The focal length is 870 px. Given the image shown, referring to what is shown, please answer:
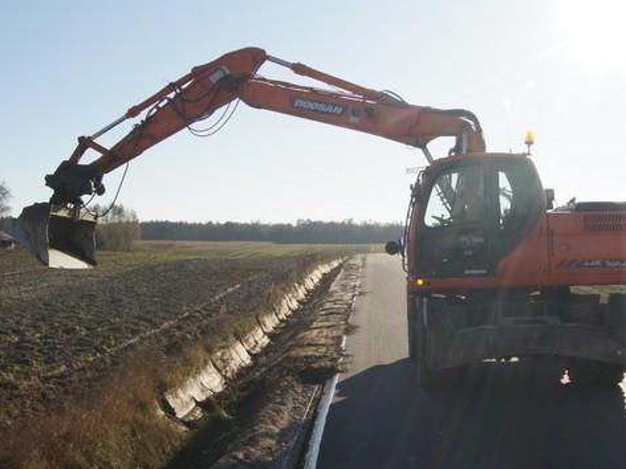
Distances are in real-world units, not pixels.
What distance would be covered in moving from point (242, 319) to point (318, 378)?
611 cm

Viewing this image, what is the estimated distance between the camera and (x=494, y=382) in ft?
38.4

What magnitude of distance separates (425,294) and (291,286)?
18.4 metres

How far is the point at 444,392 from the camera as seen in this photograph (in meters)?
11.0

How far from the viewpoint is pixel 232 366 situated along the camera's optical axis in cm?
1463

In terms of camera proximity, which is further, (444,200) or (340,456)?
(444,200)

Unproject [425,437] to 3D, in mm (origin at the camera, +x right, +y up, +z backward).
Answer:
(1086, -1969, -8433)

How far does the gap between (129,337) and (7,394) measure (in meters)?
5.99

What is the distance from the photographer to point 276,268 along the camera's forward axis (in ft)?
150

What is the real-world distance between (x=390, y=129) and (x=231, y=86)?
2.68 meters

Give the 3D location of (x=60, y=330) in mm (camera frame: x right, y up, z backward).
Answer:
(-5094, -1941, -18057)

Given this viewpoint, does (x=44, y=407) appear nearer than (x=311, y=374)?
Yes

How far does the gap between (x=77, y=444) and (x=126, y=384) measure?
8.15ft

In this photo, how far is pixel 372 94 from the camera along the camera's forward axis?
1440cm

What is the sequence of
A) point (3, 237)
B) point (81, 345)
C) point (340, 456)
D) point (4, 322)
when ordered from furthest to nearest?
point (3, 237) > point (4, 322) > point (81, 345) > point (340, 456)

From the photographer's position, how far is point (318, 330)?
718 inches

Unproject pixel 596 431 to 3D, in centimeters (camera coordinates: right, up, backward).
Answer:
(277, -193, -842)

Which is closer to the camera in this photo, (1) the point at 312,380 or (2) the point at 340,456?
(2) the point at 340,456

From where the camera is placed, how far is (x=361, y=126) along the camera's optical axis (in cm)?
1430

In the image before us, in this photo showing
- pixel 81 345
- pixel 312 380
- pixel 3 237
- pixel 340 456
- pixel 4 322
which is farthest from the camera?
pixel 3 237

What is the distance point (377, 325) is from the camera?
19.7 metres

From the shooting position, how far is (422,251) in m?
11.8

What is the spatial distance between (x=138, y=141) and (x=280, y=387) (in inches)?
198
